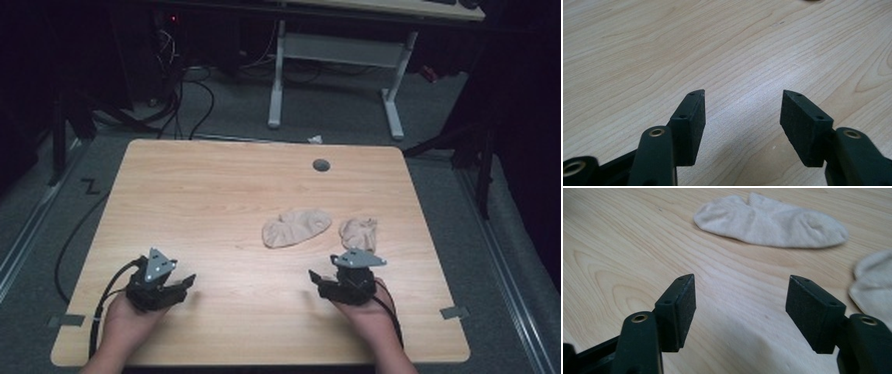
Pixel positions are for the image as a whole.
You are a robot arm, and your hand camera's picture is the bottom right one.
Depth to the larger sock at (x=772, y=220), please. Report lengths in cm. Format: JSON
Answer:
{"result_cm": 21.0}
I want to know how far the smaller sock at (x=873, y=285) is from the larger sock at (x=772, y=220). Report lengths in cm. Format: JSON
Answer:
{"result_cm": 12.5}
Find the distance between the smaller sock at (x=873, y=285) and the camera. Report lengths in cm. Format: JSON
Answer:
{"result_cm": 15.7}
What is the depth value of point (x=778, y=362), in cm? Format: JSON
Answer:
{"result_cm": 12.0}
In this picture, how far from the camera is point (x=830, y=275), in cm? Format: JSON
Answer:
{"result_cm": 16.4}
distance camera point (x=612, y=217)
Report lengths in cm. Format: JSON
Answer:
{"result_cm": 21.7}
